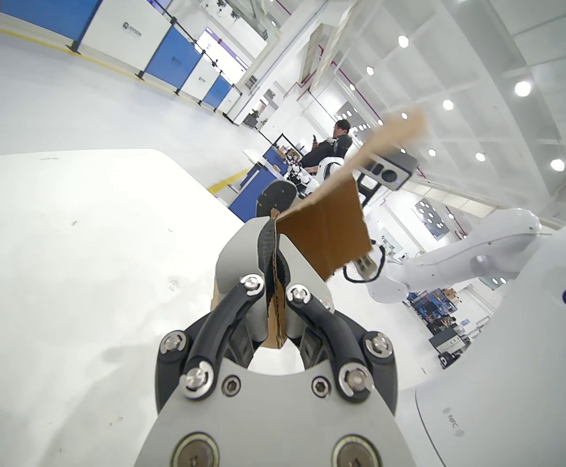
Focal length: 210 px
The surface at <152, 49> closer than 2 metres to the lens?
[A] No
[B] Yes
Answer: [A]
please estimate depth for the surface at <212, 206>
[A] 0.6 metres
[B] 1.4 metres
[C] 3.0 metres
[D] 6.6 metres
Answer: [A]
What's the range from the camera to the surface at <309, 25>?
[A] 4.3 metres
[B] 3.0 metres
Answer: [A]
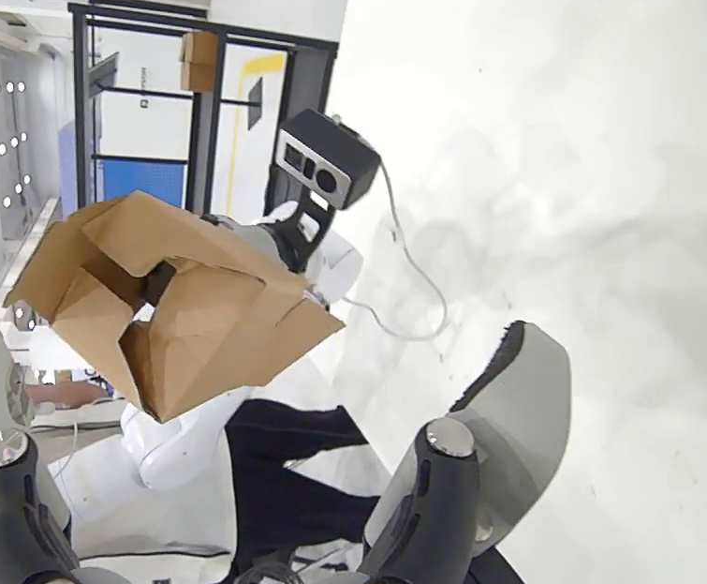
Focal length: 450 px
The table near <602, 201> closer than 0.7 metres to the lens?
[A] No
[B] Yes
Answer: [B]
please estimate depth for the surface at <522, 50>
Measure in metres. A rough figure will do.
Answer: 0.4 metres.
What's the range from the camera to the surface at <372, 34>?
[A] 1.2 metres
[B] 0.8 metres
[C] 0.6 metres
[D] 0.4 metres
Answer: [C]
